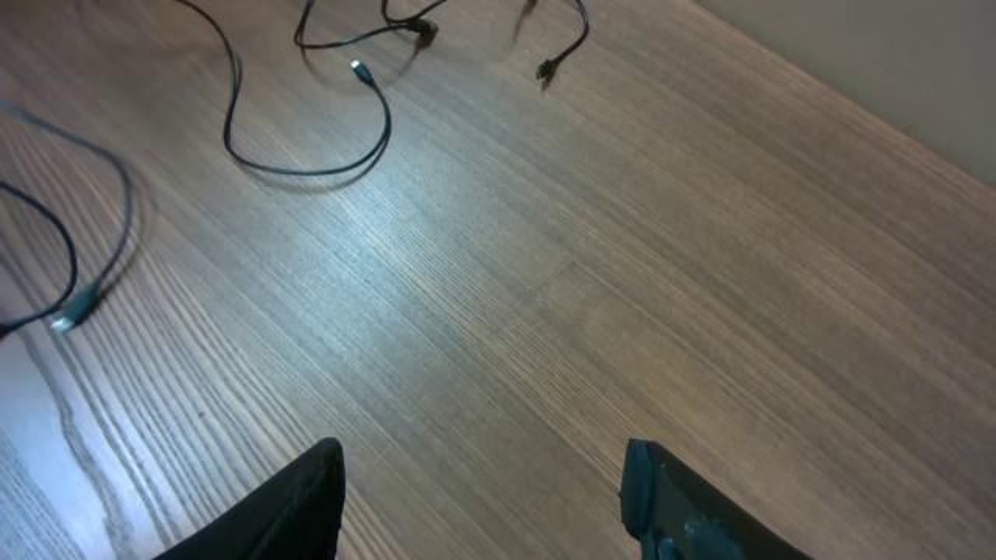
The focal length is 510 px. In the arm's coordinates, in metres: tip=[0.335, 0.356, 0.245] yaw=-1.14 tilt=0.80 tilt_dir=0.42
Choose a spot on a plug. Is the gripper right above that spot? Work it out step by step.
Plug: at (81, 305)
Where the gripper would land: (488, 472)
Offset right in the picture ≈ -0.309 m
Offset up in the picture ≈ 0.113 m
Picture right, in the arm's axes = (cos(yaw), sin(yaw)) = (cos(-1.14), sin(-1.14)) = (0.418, -0.909)
Picture up, in the arm's axes = (-sin(yaw), cos(yaw)) = (0.909, 0.418)
Move = offset right * picture right + offset up * picture up = -0.309 * (0.418, -0.909) + 0.113 * (0.909, 0.418) = (-0.026, 0.328) m
Target = tip + move = (0.335, 0.356) + (-0.026, 0.328) = (0.309, 0.684) m
Distance to move = sqrt((-0.026)^2 + 0.328^2) = 0.329 m
Lined up (within 0.02 m)? 0.329 >= 0.02, so no
